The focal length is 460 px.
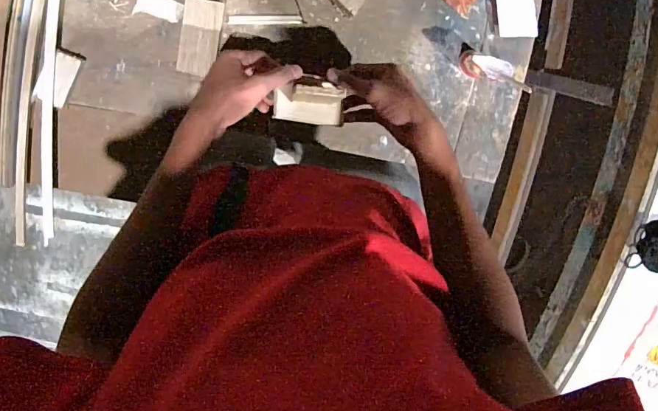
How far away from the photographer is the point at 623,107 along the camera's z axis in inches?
36.24

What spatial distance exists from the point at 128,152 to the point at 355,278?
38.4 cm

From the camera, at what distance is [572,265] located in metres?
1.05

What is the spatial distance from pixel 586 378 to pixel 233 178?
103.2cm

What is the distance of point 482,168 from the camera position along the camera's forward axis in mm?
688

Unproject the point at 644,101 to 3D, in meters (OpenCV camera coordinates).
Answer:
(0.737, -0.225, 0.852)

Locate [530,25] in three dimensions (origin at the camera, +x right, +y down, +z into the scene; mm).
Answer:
(308, -263, 600)

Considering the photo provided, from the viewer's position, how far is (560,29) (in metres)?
1.20

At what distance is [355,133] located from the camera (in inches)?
24.84

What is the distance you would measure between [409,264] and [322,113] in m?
0.21

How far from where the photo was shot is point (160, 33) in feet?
1.71

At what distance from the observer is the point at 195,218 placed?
40.4cm

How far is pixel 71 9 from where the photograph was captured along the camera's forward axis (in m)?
0.48

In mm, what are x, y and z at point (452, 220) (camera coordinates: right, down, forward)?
(126, 16, 454)

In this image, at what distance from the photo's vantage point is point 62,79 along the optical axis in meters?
0.49
